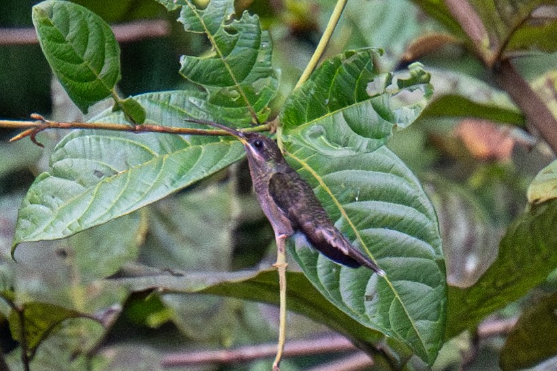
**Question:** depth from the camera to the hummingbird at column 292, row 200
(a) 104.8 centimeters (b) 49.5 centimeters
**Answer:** (b) 49.5 centimeters

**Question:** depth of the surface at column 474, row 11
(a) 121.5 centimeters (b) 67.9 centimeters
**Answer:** (b) 67.9 centimeters

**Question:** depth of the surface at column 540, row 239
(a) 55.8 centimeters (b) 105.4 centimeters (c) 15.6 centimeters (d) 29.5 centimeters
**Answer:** (a) 55.8 centimeters

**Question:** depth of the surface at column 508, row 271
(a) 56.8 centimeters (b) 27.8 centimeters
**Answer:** (a) 56.8 centimeters

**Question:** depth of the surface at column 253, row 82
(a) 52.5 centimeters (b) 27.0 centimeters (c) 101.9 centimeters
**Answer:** (a) 52.5 centimeters

